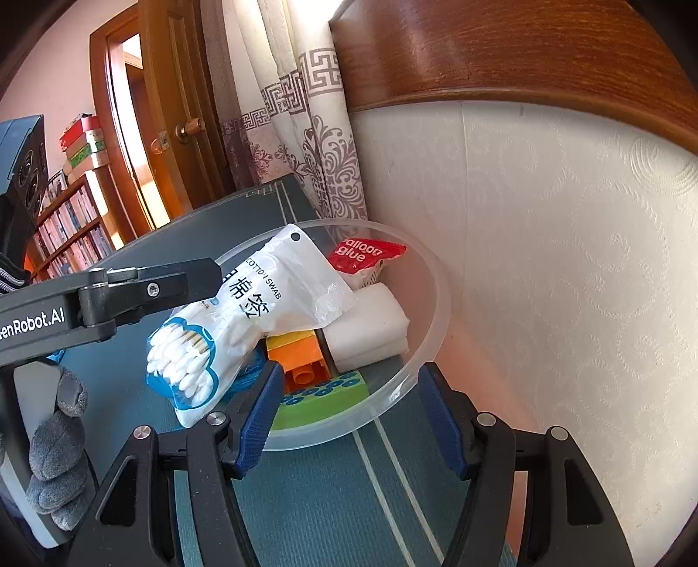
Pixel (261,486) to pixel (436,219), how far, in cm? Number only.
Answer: 20.6
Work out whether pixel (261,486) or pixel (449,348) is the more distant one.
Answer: pixel (449,348)
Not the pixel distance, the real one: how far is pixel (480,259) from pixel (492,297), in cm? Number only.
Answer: 2.3
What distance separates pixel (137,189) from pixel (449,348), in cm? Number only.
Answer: 168.8
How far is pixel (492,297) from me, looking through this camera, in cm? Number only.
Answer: 14.0
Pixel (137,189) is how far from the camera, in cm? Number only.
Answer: 107.9
